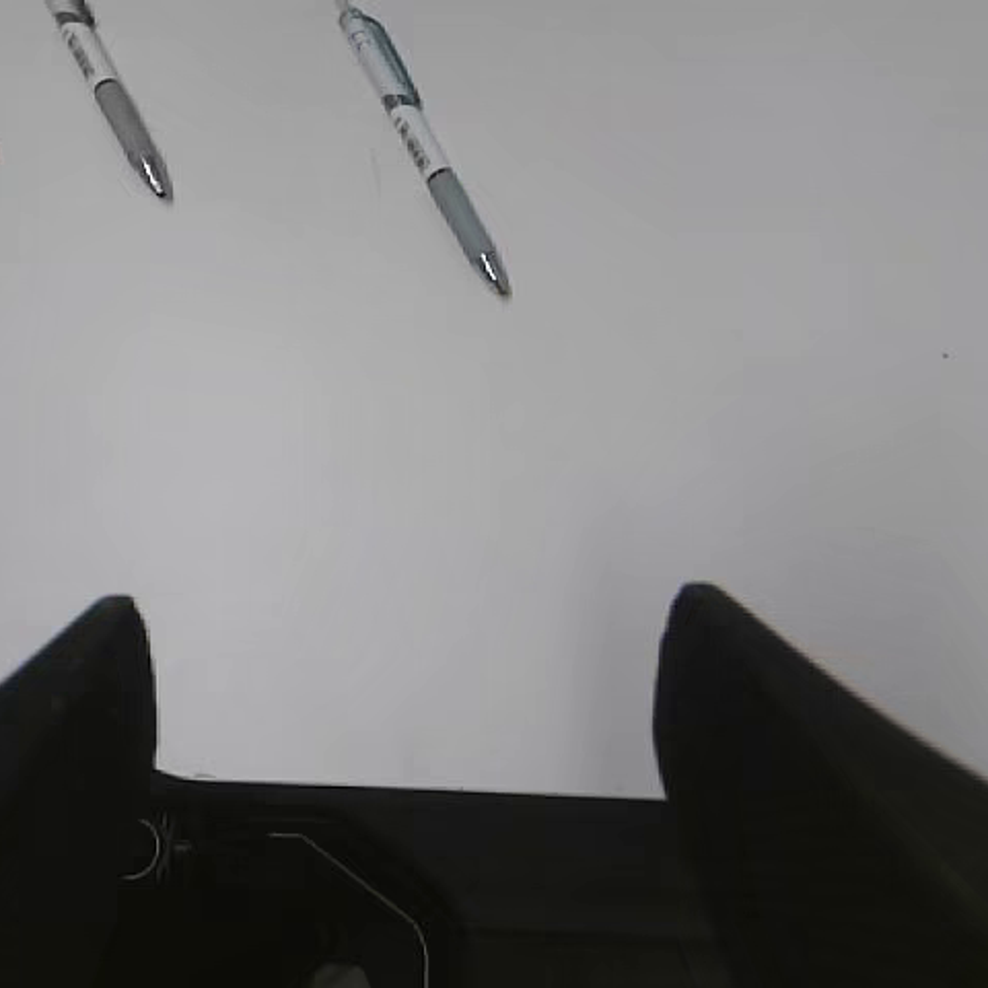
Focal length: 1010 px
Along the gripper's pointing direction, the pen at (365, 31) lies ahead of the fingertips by 345 millimetres.
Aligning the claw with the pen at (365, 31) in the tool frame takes 10 millimetres to the left and 59 millimetres up.
